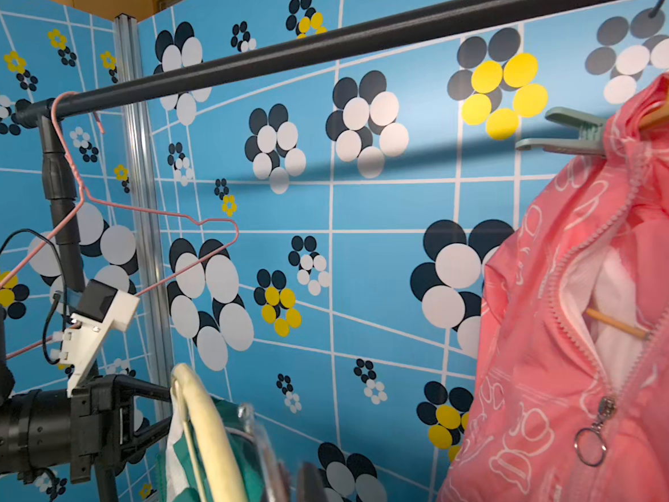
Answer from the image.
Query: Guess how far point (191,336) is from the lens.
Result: 826 millimeters.
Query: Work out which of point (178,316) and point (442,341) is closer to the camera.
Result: Point (442,341).
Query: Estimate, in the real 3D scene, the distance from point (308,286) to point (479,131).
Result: 329 millimeters.
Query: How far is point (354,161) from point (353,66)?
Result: 125 millimeters.
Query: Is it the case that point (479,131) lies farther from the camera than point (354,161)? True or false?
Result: False.
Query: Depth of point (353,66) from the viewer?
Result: 575 millimeters.
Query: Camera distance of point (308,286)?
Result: 657 millimeters.
